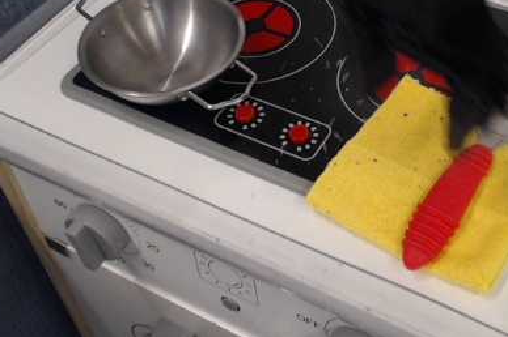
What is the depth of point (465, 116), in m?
0.36
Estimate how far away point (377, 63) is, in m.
0.41
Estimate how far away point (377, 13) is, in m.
0.39
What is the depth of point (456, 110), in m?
0.36
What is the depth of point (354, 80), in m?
0.41
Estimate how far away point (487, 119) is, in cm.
38.8
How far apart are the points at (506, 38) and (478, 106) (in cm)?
3.3
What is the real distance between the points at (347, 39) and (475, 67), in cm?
7.1
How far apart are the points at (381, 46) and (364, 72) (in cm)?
1.6
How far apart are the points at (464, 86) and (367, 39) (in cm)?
6.3
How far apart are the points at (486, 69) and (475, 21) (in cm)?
2.3
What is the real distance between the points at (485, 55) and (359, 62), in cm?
7.7
